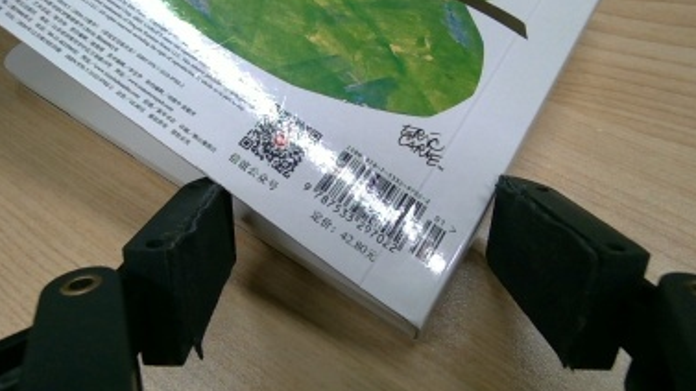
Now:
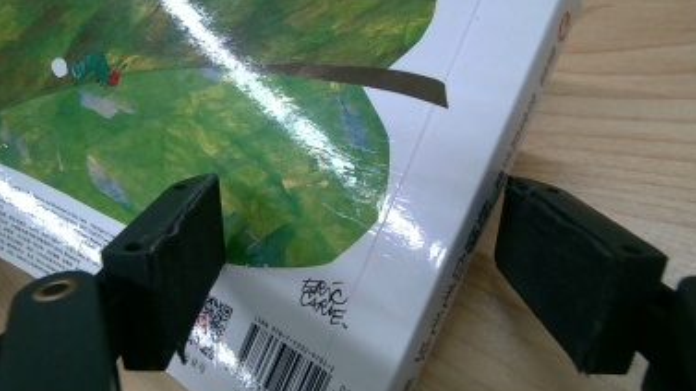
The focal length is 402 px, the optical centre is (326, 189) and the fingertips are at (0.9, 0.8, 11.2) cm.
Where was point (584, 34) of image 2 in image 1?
out of view
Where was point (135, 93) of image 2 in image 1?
out of view
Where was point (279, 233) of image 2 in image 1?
[382, 82]
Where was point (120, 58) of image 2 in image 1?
out of view
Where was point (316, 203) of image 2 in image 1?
[420, 70]
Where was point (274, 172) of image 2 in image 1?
[382, 36]
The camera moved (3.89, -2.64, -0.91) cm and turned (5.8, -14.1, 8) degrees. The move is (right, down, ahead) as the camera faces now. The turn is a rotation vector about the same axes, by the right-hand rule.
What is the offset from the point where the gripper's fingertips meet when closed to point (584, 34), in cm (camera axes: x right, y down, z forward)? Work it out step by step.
In image 1: out of view, so can't triangulate
Depth ≈ 14.4 cm
Right of the camera = (x - centre x) · depth / focal length = (584 - 326) · 14.4 / 402 = 9.2 cm
Down from the camera = (y - centre y) · depth / focal length = (34 - 189) · 14.4 / 402 = -5.6 cm
Offset = (right, down, depth) - fingertips = (9.2, -5.6, 14.4) - (0.9, 0.8, 11.2) = (8.3, -6.4, 3.2) cm
Would closing now pinch that exact spot? no
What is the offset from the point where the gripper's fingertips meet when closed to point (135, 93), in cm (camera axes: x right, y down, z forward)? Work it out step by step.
In image 1: out of view, so can't triangulate
Depth ≈ 11.8 cm
Right of the camera = (x - centre x) · depth / focal length = (135 - 326) · 11.8 / 402 = -5.6 cm
Down from the camera = (y - centre y) · depth / focal length = (93 - 189) · 11.8 / 402 = -2.8 cm
Offset = (right, down, depth) - fingertips = (-5.6, -2.8, 11.8) - (0.9, 0.8, 11.2) = (-6.5, -3.6, 0.6) cm
Would closing now pinch that exact spot? no
